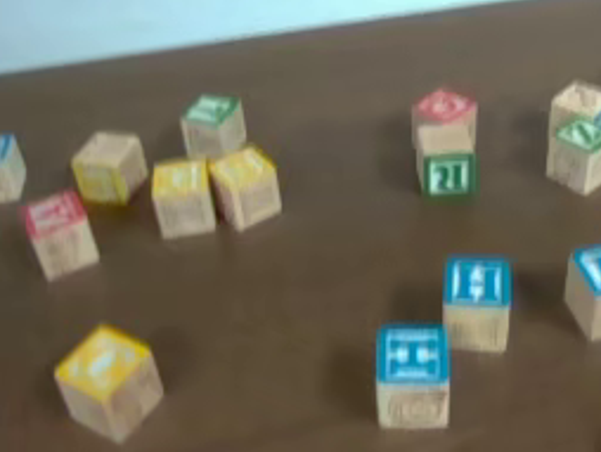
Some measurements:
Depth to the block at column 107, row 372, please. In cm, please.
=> 32.5 centimetres or so.
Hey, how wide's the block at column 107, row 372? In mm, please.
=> Around 45 millimetres across.
